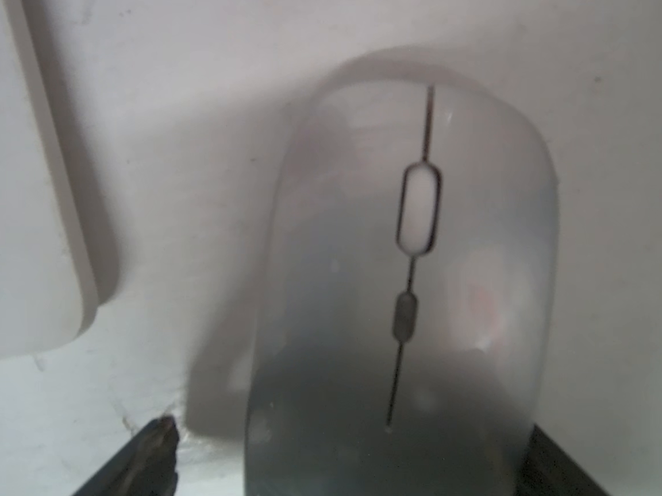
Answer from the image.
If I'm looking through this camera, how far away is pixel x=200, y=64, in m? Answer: About 0.081 metres
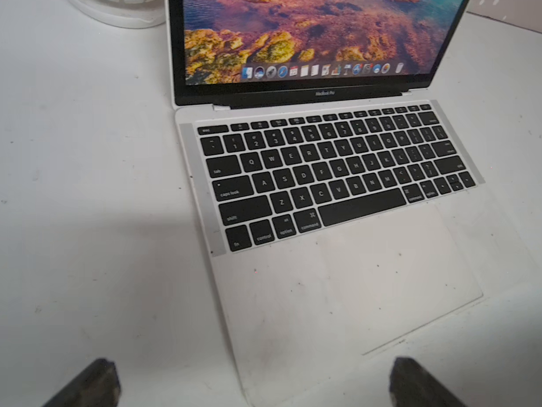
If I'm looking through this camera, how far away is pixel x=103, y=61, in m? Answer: About 0.243 metres
